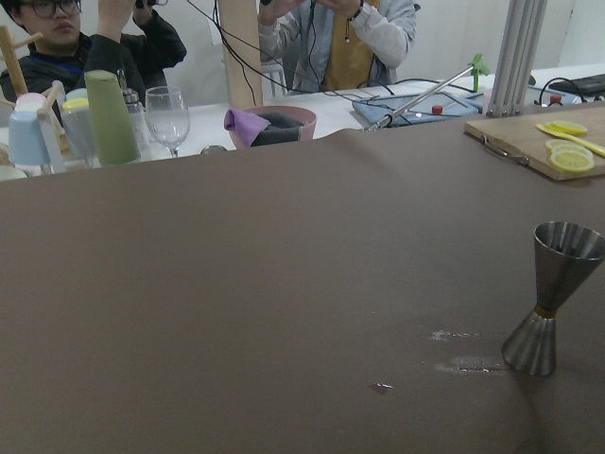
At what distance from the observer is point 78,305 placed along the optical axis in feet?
1.408

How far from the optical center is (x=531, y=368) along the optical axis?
0.350 meters

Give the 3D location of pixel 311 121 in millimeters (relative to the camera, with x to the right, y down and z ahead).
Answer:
(18, -232, 943)

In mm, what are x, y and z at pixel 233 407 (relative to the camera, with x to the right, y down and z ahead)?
(-52, 133, 329)

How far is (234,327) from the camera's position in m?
0.399

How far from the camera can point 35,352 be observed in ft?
1.239

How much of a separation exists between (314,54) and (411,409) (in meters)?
1.509

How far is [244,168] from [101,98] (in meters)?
0.257

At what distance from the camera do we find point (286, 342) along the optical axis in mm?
382

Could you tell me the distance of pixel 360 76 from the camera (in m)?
1.614

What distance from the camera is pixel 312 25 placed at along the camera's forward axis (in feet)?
5.193

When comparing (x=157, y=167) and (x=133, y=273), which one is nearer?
(x=133, y=273)

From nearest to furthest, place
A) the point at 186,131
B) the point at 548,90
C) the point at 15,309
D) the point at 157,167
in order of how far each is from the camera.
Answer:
the point at 15,309 → the point at 157,167 → the point at 186,131 → the point at 548,90

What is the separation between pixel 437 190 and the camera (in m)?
0.622

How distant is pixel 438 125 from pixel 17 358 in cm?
76.6

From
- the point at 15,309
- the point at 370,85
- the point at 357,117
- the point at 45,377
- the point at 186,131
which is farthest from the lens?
the point at 370,85

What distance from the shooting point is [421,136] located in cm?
80.1

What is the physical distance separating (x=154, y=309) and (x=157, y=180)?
0.295m

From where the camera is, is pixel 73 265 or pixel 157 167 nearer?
pixel 73 265

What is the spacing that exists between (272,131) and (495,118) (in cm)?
42.5

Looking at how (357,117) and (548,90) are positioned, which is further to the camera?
(548,90)

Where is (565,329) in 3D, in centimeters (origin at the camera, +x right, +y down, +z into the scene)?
(23.4, 8.9, 39.1)

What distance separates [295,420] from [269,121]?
0.707 meters
